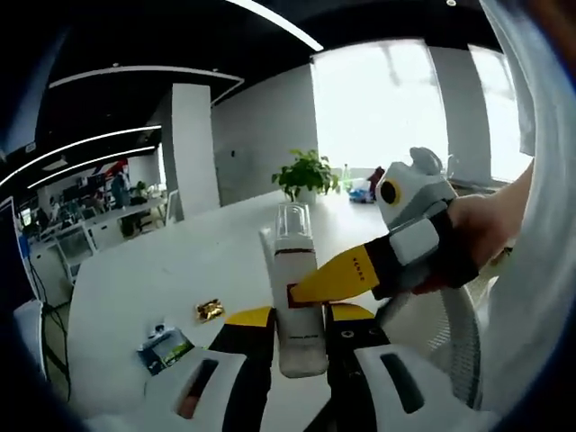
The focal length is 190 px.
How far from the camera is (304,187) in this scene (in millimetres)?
1112

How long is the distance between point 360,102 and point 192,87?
2619 mm

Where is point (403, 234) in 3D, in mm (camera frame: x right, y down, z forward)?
(68, 11, 102)

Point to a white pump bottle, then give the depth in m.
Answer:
[299, 327], 0.090 m

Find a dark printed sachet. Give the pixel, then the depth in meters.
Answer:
[166, 346], 0.240 meters

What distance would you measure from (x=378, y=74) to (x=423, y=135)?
98.8 centimetres

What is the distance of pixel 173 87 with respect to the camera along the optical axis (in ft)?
6.63

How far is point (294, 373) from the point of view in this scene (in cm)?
7.2

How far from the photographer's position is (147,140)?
14.622 feet

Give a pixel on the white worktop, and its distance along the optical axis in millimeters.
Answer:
(135, 279), 457 millimeters

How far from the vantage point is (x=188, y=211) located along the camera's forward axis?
2.71 meters

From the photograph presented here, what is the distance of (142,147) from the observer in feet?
14.55

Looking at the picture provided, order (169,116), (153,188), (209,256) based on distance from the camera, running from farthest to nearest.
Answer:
(153,188)
(169,116)
(209,256)

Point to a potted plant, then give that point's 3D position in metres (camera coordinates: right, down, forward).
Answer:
(306, 173), at (0.084, -0.250, 1.094)

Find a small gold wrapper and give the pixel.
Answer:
[210, 310]

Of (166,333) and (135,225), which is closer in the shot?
(166,333)

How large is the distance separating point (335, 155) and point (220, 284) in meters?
2.47

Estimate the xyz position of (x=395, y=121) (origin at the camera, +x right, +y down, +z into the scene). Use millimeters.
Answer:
(1294, -1179, 1924)

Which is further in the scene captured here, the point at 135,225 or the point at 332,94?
the point at 135,225

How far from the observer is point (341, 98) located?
7.253 ft

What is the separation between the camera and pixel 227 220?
1.01 m

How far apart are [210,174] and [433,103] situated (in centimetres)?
346.6
